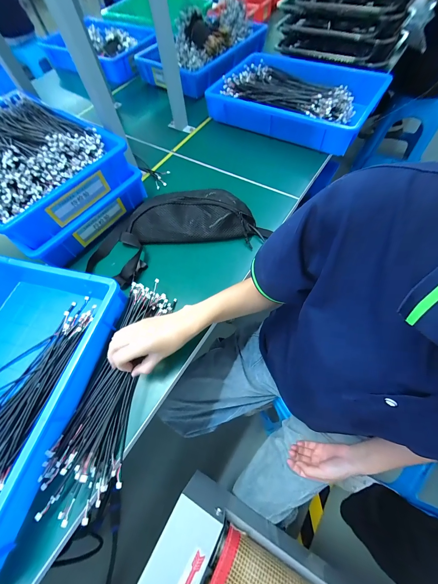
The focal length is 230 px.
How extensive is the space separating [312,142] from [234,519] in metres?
0.851

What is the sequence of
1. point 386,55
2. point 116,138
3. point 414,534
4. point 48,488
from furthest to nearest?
point 386,55
point 414,534
point 116,138
point 48,488

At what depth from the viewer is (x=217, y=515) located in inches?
16.17

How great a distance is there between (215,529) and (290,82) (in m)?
1.057

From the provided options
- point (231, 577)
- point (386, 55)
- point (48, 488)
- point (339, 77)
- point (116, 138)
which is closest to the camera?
point (48, 488)

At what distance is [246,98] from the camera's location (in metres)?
0.631

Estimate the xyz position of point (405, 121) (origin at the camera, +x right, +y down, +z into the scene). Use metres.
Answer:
(1.040, -0.950, 1.294)

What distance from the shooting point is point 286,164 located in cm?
67.8

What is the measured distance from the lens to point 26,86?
0.618m

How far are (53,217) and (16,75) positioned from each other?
501mm

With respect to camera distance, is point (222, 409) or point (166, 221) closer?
point (166, 221)

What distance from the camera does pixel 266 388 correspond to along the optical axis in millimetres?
574

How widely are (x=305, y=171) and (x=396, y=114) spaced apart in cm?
106.1

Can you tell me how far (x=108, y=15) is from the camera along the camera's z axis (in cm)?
101.2

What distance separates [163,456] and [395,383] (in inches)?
41.84

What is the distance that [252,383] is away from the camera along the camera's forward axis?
1.880 feet

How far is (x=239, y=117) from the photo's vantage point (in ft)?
2.100

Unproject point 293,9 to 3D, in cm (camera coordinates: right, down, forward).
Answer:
(23.5, -88.7, 72.8)

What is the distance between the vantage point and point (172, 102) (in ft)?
2.278

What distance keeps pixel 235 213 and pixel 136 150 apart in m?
0.443

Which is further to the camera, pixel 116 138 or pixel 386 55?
pixel 386 55

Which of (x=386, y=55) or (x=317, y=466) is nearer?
(x=317, y=466)

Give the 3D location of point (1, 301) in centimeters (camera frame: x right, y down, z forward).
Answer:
(-45.1, 2.0, 47.9)
